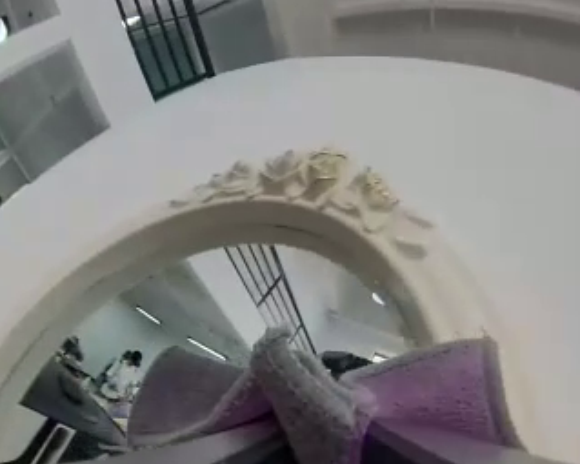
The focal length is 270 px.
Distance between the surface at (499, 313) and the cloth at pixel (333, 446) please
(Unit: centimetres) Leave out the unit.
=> 11.9
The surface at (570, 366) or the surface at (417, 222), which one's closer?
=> surface at (570, 366)
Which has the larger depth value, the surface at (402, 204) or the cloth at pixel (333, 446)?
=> surface at (402, 204)
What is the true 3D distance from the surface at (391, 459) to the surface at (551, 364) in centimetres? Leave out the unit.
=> 10.5
